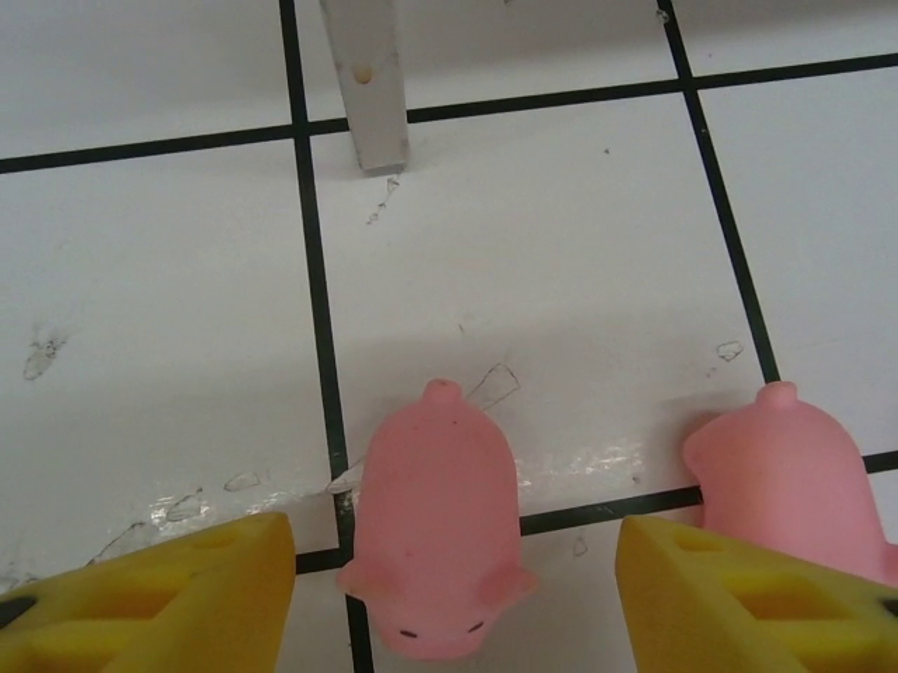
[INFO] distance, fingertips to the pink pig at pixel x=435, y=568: 5 mm.
